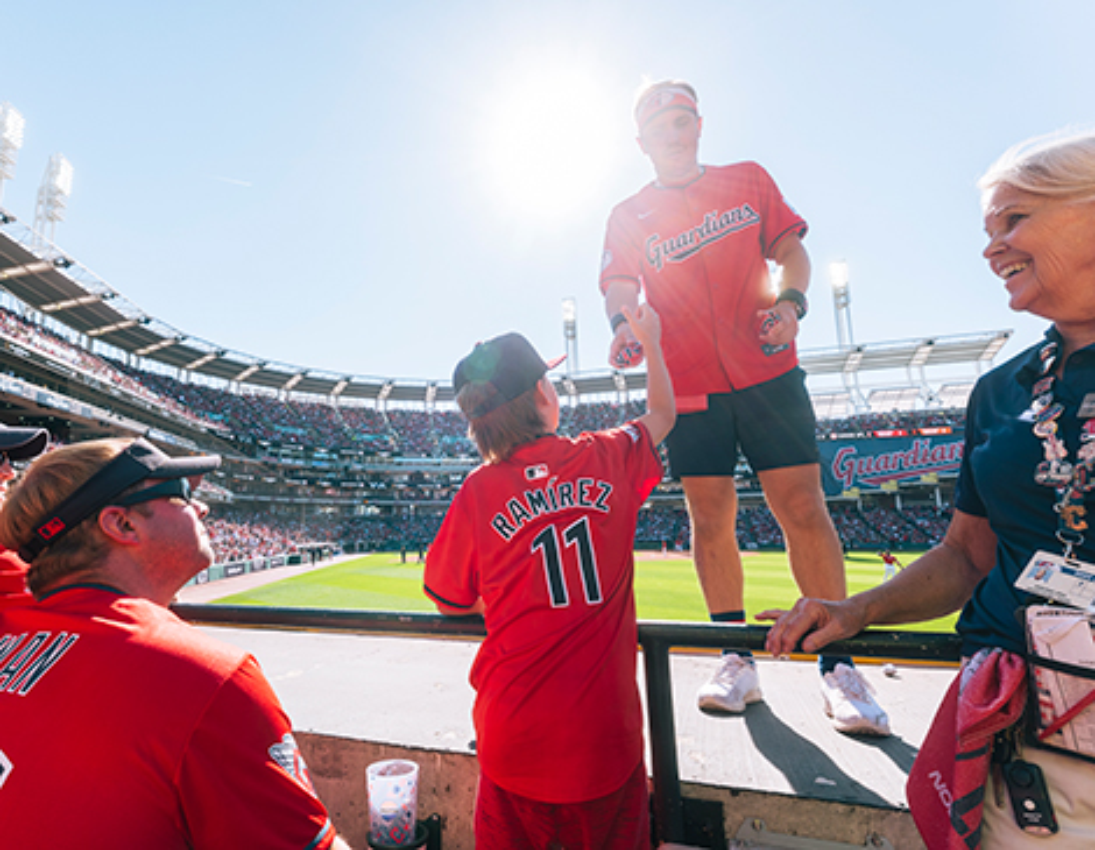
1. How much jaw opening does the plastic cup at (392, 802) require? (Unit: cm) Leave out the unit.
8.3
